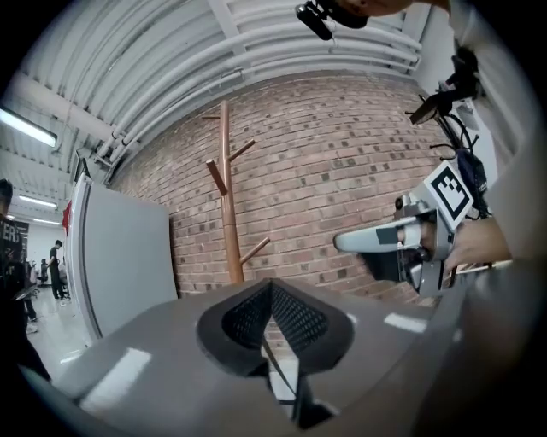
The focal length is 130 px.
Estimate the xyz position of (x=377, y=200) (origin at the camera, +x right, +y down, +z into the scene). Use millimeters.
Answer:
(512, -87, 531)

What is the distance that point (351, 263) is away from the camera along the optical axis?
51.9 centimetres

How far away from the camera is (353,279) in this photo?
0.508 meters

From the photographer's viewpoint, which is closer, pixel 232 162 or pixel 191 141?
pixel 232 162

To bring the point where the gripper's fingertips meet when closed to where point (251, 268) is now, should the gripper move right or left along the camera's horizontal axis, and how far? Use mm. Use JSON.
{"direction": "left", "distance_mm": 117}

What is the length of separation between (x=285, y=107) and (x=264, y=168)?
51.0 cm

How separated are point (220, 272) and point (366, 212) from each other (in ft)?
2.644

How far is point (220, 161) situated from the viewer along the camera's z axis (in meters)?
0.331

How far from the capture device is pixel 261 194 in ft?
2.144

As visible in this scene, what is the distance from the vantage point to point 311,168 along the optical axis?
0.620 m

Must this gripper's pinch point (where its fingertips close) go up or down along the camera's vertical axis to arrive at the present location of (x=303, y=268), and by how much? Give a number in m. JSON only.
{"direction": "down", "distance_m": 0.182}

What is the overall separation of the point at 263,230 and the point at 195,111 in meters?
1.372

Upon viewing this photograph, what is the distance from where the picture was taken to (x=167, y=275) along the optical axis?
58.9 centimetres

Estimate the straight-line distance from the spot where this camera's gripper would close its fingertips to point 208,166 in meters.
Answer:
0.250

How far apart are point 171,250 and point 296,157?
100.0cm

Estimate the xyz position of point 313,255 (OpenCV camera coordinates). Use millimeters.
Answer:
(182, 175, 562)

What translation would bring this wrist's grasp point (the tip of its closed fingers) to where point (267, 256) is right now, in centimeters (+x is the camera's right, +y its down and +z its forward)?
(-3.9, 13.5, 49.6)

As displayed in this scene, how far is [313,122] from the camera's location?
25.94 inches

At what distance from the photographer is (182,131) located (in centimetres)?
91.9

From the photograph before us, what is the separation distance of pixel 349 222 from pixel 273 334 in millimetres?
692

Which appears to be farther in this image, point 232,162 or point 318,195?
point 232,162

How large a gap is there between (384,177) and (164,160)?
1.643 m

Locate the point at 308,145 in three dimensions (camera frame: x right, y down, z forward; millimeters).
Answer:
(196, -399, 641)

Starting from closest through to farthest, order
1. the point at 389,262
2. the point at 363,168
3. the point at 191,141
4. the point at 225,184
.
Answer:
the point at 389,262, the point at 225,184, the point at 363,168, the point at 191,141

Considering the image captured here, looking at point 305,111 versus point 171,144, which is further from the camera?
point 171,144

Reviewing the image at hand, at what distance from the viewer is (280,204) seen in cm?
62.6

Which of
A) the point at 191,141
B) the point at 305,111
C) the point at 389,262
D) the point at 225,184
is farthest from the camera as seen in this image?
the point at 191,141
